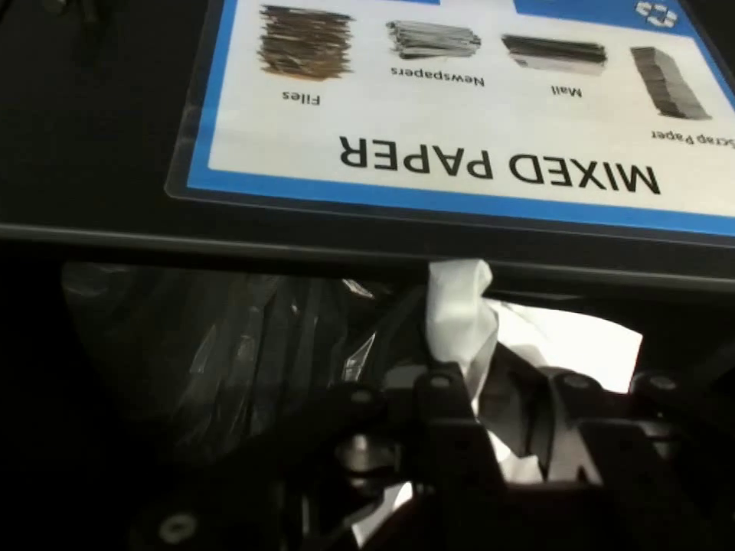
**How far into the scene is the spot at pixel column 4, row 236, counting from the camera? Say it as you would aloud.**
Nineteen centimetres

**What depth would a depth sensor at the camera report for the spot at pixel column 589, row 70? Say it as you would aloud.**
Thirty centimetres

**So how far away from us is the spot at pixel column 692, row 69 in this picture? Say it as you would aloud.**
Thirty-two centimetres

**From the camera's point of view, how much farther is the spot at pixel column 626, row 97 than the spot at pixel column 701, row 216? Say it as you would aloud.**
Four centimetres

**Looking at this photo, what's the depth of the spot at pixel column 509, row 33? Say it as you would aloud.**
Thirty-one centimetres

